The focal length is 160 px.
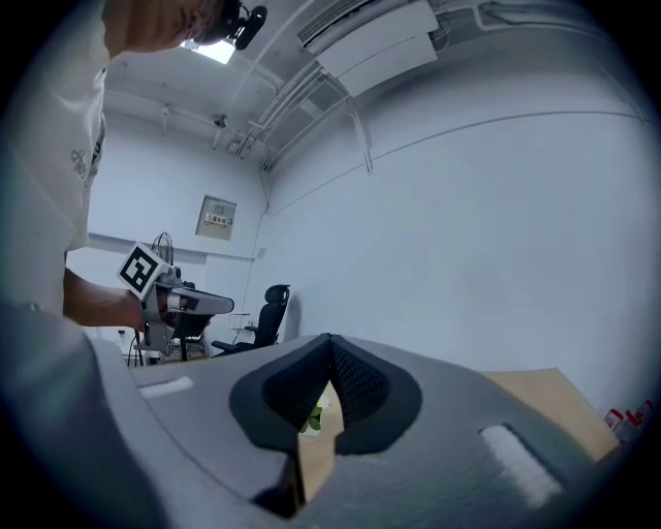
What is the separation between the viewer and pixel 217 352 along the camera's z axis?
5.192 feet

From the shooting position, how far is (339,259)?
1.169 metres

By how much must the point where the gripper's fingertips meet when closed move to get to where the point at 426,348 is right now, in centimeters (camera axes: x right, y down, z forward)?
(50.0, 40.1, 57.8)

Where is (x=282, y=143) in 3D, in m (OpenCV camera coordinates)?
(-0.715, -1.730, 1.900)

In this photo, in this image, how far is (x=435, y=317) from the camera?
685 millimetres

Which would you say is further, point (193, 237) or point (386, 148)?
point (193, 237)

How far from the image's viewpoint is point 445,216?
2.312ft

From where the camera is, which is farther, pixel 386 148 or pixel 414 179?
pixel 386 148

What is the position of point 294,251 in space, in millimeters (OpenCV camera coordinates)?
(-376, -106, 1569)

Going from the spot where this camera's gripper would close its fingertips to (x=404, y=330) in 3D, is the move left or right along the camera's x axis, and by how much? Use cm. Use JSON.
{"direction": "right", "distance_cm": 41.0}

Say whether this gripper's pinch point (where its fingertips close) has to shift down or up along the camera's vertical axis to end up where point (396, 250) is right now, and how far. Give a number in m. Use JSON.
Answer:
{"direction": "up", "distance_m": 0.120}

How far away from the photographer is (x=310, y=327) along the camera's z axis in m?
1.292

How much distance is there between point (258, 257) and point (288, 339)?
1.202 metres

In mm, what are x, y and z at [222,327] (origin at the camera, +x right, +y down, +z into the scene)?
(-1407, 840, 1694)

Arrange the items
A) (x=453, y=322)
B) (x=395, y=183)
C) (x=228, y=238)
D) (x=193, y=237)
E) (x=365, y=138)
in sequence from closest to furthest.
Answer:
(x=453, y=322), (x=395, y=183), (x=365, y=138), (x=193, y=237), (x=228, y=238)

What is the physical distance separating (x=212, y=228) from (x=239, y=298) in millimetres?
974

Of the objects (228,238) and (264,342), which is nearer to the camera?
(264,342)

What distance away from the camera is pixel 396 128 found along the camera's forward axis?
0.939 metres

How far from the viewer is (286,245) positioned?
1.689 meters

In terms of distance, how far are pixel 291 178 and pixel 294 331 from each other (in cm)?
180.6

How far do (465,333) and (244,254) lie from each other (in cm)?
235.9

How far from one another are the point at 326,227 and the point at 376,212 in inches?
17.99

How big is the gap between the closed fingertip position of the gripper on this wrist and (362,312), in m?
0.941

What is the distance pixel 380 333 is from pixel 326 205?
109.7 cm

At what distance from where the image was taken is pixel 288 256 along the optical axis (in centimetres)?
163.8

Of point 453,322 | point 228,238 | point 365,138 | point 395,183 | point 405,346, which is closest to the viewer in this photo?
point 453,322

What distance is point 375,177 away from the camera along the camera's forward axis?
3.388 feet
